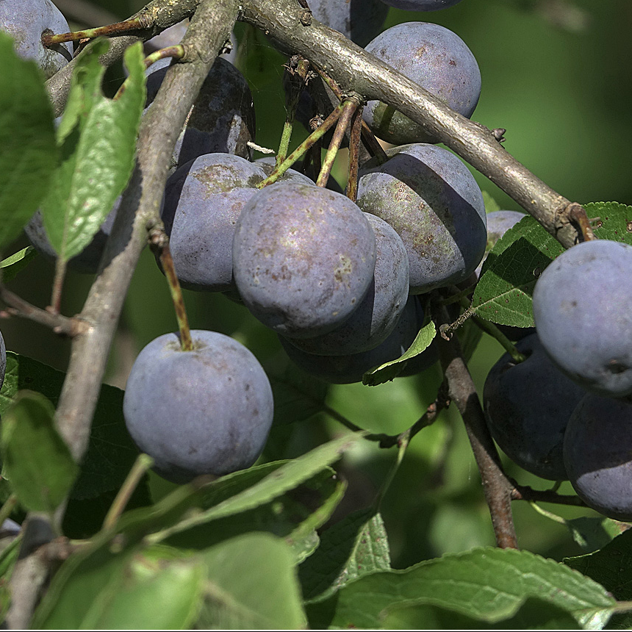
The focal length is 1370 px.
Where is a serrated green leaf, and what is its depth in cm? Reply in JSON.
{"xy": [466, 590], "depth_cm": 19.4}
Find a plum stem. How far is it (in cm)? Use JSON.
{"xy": [173, 283], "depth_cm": 19.1}
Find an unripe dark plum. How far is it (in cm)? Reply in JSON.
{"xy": [606, 315], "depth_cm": 18.7}
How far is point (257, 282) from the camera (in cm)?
20.0
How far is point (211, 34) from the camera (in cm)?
21.7
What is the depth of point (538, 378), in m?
0.242
